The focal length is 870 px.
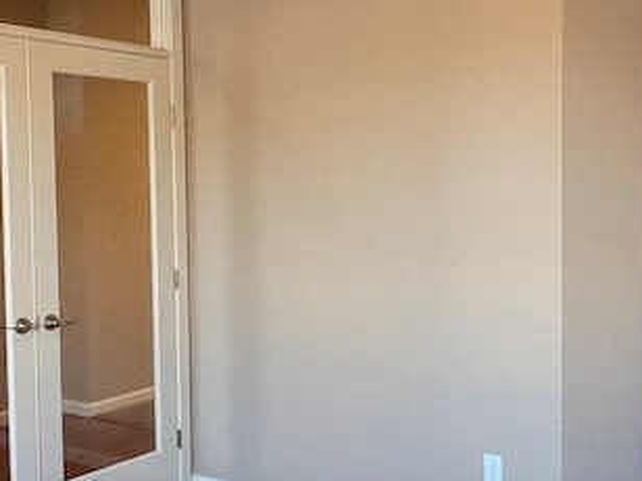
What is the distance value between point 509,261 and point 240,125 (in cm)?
139

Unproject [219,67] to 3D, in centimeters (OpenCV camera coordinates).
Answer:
(-45, -77, 391)

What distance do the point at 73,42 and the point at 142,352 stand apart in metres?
1.37

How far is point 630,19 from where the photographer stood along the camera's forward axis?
3029 mm

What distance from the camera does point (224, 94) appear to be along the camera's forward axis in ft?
12.8

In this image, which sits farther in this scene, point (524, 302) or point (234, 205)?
point (234, 205)

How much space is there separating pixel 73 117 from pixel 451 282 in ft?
5.43

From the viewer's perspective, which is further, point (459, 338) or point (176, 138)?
point (176, 138)

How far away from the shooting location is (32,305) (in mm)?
3434

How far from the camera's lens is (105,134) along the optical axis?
12.2 feet

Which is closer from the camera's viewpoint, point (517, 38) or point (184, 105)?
point (517, 38)

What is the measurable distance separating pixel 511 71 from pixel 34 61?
1810mm

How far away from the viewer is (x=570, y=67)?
299 centimetres

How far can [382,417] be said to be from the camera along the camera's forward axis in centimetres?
356

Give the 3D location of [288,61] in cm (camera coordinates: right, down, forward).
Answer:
(-13, -76, 369)

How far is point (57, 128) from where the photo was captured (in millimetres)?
3500

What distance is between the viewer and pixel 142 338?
3.93 meters

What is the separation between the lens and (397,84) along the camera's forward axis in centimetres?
339

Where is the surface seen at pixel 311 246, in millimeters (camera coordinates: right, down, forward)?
(-36, 26, 3683)

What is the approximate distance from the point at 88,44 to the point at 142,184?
644mm

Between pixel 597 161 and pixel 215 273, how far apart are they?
1.81 metres
